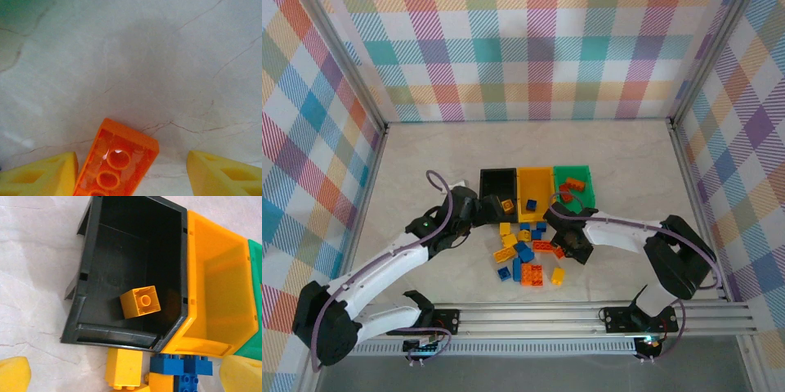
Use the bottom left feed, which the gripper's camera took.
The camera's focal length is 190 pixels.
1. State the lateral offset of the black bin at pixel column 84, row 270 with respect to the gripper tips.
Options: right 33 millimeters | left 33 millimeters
left 33 millimeters
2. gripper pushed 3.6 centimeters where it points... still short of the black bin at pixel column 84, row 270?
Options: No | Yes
Yes
